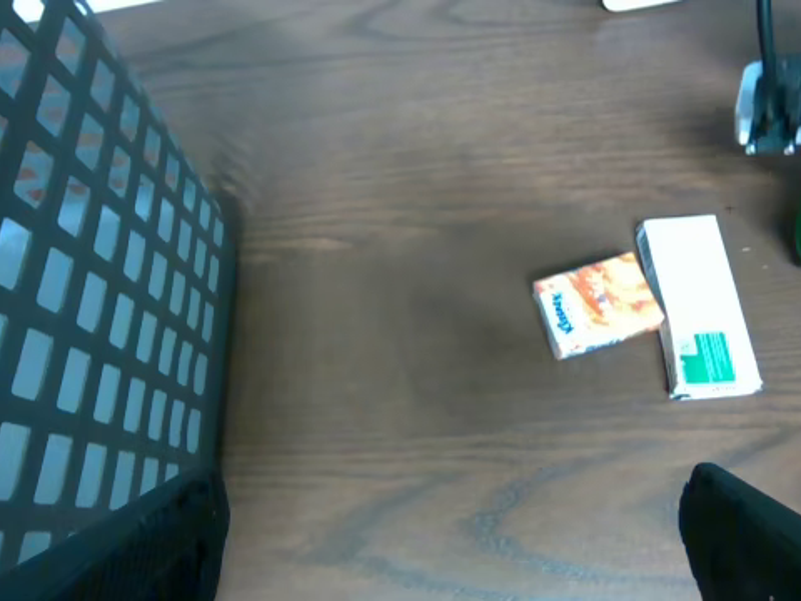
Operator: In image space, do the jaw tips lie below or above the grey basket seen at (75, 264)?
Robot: below
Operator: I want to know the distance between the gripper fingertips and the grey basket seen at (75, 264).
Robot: 22.3cm
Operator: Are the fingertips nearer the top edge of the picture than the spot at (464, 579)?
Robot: yes
